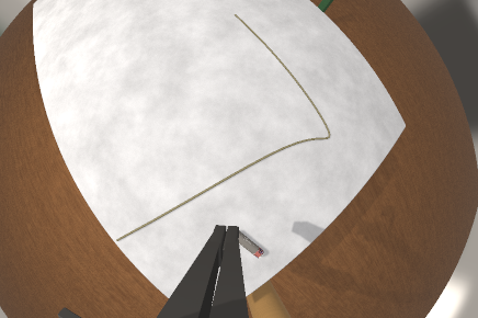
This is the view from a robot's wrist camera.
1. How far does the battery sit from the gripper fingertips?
11.8 centimeters
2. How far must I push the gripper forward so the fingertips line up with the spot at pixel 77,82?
10.2 centimeters
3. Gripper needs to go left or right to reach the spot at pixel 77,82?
Left
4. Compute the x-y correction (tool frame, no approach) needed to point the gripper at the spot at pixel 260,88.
Right: 3.5 centimeters and up: 15.4 centimeters
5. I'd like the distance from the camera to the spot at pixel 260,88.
26.6 centimeters
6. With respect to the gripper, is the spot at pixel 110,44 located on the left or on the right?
Left
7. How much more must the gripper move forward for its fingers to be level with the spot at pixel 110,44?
12.4 centimeters
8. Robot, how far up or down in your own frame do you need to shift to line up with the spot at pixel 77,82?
Up: 19.6 centimeters
